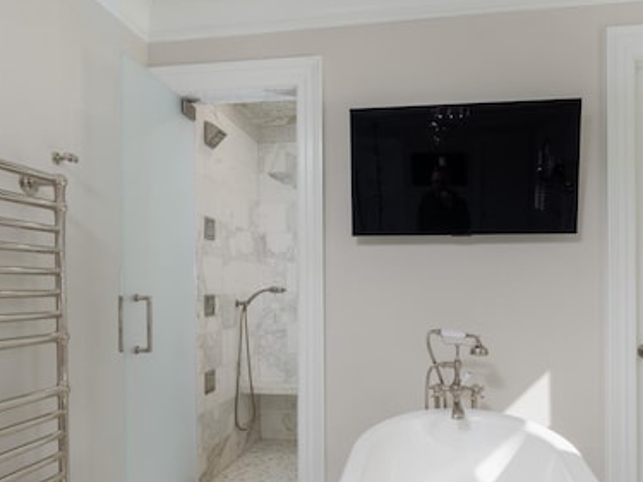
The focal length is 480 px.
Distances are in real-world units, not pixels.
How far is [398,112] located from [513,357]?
116cm

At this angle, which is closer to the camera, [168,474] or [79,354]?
[79,354]

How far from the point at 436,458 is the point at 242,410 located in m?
1.88

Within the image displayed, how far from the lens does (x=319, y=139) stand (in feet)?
7.27

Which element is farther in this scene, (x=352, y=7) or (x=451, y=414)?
(x=352, y=7)

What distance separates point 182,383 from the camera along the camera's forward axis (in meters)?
2.36

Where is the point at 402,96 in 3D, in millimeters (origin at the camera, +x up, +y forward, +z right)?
(627, 2186, 363)

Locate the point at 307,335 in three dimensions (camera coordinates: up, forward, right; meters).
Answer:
(-0.43, 2.14, -0.06)

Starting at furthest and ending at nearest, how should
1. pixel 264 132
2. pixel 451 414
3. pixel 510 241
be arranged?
pixel 264 132 → pixel 510 241 → pixel 451 414

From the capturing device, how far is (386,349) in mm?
2097

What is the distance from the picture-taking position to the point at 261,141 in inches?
143

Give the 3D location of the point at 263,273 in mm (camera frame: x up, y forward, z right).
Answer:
(-247, 3467, -410)

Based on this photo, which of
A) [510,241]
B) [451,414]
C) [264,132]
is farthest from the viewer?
[264,132]

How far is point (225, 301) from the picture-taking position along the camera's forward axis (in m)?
3.12

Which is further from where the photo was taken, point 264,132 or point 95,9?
point 264,132

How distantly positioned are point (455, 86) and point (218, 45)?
112 centimetres

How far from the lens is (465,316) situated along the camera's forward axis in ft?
6.69

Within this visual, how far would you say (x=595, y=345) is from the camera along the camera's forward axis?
192 centimetres

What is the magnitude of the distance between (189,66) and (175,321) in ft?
3.97

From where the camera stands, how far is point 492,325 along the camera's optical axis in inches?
79.2

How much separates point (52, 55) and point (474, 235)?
1.74 meters

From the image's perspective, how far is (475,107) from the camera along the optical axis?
2.03 m

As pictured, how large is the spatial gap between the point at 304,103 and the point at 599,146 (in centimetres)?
128
